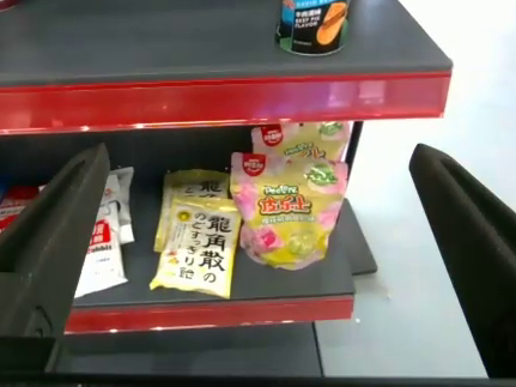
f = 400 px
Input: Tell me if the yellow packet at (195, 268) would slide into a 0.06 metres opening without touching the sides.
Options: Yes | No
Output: No
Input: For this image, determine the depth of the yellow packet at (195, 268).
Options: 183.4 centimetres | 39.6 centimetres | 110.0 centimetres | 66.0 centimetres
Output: 66.0 centimetres
